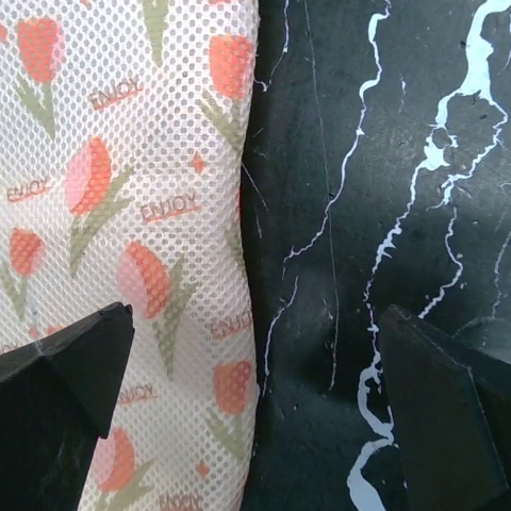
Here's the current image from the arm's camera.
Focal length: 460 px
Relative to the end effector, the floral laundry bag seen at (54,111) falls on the left.
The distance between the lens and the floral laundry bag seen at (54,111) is 6.9 inches.
